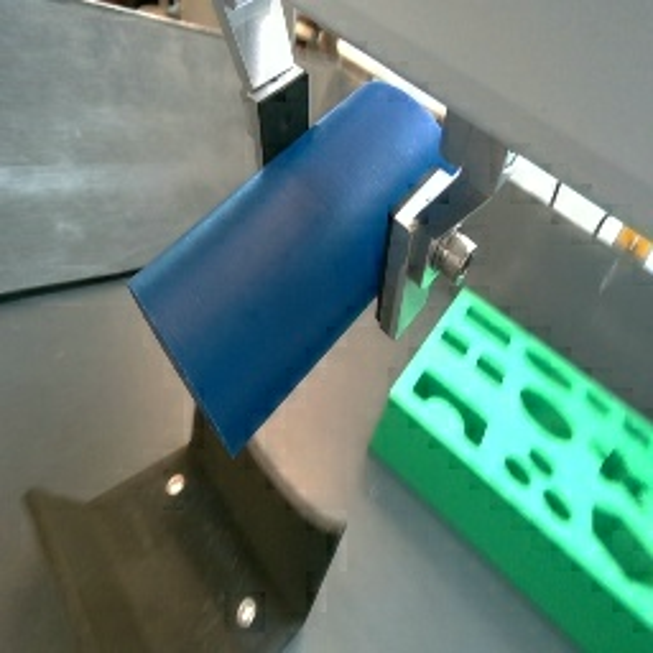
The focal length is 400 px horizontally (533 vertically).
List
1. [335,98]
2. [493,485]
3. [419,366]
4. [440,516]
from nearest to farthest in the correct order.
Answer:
[493,485]
[440,516]
[419,366]
[335,98]

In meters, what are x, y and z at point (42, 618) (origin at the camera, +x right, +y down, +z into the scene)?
(-0.140, 0.111, 0.199)

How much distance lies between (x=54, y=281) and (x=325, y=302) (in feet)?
1.03

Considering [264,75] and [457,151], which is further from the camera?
[264,75]

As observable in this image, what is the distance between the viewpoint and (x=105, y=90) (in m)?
0.39

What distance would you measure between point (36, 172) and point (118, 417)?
0.611ft

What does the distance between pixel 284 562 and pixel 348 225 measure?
164 millimetres

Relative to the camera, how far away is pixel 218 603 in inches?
8.75

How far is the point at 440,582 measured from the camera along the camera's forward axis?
28.3 cm

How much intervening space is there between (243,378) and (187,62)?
0.44m

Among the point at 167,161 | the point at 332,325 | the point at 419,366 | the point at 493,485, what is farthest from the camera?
the point at 167,161

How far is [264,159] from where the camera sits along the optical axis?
5.92 inches

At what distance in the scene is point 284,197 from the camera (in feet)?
0.41

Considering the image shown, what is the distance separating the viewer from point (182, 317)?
0.11 m

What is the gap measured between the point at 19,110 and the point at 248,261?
0.34 meters

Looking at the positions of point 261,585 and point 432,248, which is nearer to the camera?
point 432,248

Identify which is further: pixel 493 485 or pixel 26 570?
pixel 493 485

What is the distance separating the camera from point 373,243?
13.1 centimetres

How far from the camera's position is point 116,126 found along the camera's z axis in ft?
1.29

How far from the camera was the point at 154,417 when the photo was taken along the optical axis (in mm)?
296

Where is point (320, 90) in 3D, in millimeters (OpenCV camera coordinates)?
(1, -277, 621)

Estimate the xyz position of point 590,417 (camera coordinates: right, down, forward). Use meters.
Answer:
(0.271, 0.068, 0.393)
